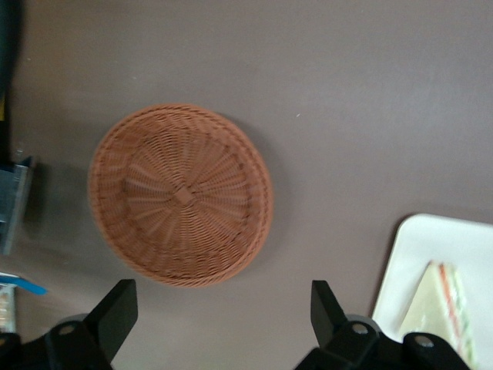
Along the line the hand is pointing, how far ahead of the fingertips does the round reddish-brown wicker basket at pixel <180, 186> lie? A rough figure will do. 34 centimeters from the fingertips.
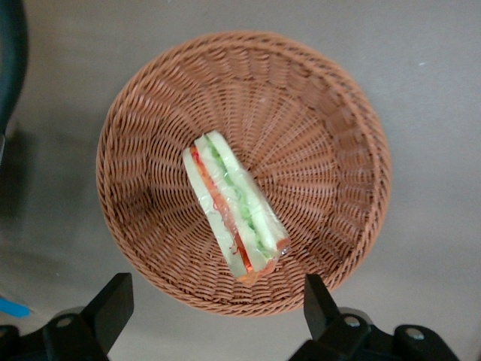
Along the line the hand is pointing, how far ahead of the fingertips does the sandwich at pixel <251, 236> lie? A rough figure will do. 8 centimeters from the fingertips.
